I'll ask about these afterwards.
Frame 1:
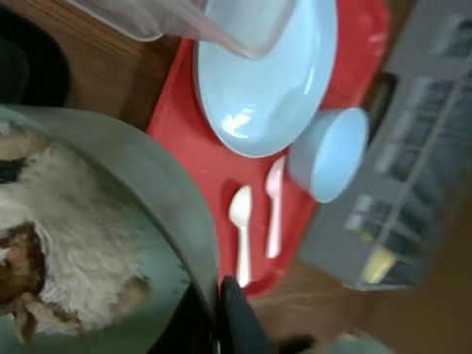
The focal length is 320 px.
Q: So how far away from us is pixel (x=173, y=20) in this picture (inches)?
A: Roughly 8.9 inches.
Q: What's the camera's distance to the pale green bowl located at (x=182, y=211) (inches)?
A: Roughly 3.4 inches.
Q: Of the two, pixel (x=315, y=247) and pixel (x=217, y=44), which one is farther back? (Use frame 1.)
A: Pixel (x=315, y=247).
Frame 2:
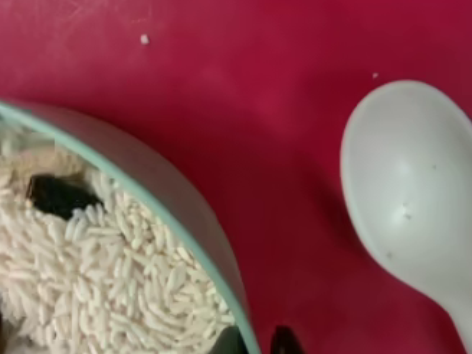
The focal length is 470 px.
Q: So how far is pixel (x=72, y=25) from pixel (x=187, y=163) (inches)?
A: Roughly 1.6 inches.
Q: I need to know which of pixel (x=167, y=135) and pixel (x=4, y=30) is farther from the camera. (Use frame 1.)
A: Pixel (x=167, y=135).
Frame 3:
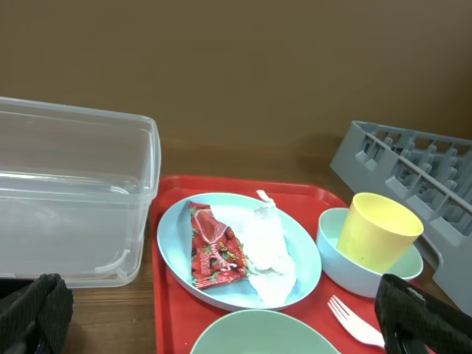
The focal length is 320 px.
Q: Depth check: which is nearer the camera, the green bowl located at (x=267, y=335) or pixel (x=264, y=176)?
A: The green bowl located at (x=267, y=335).
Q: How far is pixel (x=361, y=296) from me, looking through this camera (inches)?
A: Roughly 14.0 inches.
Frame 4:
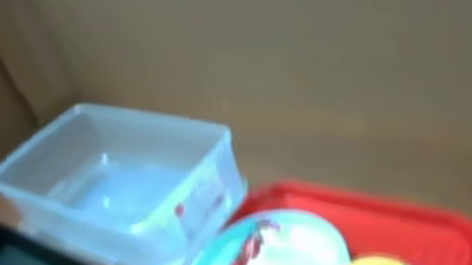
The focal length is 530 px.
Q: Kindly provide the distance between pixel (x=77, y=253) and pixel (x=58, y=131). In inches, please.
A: Roughly 7.7 inches.
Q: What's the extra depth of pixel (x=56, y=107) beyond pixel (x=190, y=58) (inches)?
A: Roughly 9.2 inches.
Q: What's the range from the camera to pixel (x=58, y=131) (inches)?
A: Roughly 32.1 inches.
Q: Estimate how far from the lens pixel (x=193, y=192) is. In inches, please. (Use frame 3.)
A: Roughly 18.1 inches.
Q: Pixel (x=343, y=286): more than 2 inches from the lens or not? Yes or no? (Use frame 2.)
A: Yes.
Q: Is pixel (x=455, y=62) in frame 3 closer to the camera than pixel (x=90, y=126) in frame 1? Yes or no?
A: No.
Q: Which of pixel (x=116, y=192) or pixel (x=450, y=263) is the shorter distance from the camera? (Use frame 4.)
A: Pixel (x=450, y=263).
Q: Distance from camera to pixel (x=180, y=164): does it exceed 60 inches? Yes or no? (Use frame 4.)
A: No.
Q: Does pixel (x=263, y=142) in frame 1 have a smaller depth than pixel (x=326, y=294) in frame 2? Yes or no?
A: No.
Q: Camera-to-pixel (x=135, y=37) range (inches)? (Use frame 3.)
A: Roughly 19.9 inches.
